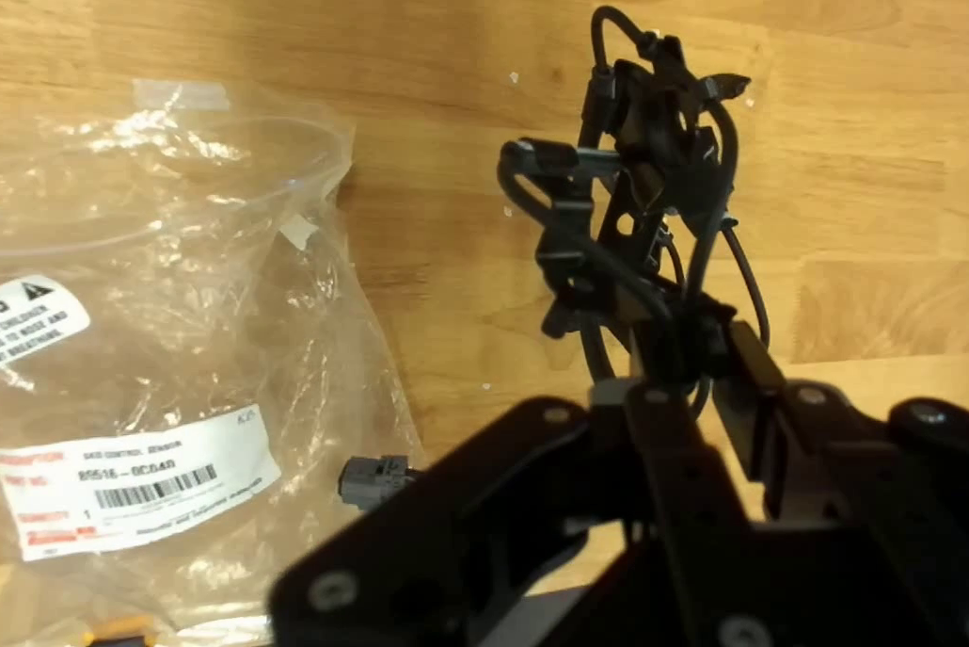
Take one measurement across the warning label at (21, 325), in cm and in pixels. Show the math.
Actual size ≈ 2.6 cm
Edges: (4, 283), (33, 352)
Size in the image = sqrt((33 - 4)^2 + (352 - 283)^2) = 75 px
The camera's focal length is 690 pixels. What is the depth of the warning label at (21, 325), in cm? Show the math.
Distance from the camera = focal length * actual size / size in the image = 690 * 2.6 / 75 = 23.9 cm
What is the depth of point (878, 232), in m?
0.520
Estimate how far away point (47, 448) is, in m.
0.264
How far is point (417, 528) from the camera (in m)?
0.092
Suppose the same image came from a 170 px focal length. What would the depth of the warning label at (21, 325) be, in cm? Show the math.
Distance from the camera = focal length * actual size / size in the image = 170 * 2.6 / 75 = 5.9 cm
